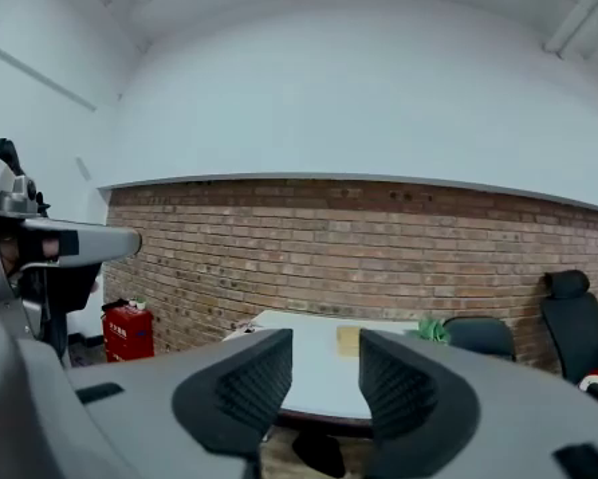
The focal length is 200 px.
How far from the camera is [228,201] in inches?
44.65

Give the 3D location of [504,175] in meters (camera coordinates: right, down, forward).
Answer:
(0.953, -0.299, 0.634)

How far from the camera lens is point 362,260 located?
36.45 inches

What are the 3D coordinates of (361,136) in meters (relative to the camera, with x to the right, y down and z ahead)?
(0.275, -0.470, 0.820)

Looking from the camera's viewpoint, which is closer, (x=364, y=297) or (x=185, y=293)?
(x=364, y=297)

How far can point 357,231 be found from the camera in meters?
0.941

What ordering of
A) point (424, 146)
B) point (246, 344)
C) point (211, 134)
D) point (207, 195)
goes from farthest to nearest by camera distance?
1. point (207, 195)
2. point (211, 134)
3. point (424, 146)
4. point (246, 344)

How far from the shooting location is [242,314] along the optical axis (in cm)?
107.2

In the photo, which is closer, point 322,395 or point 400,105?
point 322,395

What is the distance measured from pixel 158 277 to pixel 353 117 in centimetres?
152.0

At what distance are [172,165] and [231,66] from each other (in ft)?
2.398

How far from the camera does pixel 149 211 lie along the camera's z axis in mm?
1317

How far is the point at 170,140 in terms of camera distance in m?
1.111

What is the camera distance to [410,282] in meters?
0.859

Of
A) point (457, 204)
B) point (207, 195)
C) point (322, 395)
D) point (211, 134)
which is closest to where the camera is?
point (322, 395)

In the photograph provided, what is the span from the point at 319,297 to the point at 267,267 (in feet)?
1.008

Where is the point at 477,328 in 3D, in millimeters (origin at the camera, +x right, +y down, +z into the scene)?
(820, 430, 689)

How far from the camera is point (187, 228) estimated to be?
47.42 inches

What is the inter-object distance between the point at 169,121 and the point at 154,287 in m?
1.118

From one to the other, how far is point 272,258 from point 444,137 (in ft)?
3.373

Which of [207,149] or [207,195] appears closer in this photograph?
[207,149]

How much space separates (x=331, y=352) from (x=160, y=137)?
156.2 cm

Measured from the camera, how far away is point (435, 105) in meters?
0.732
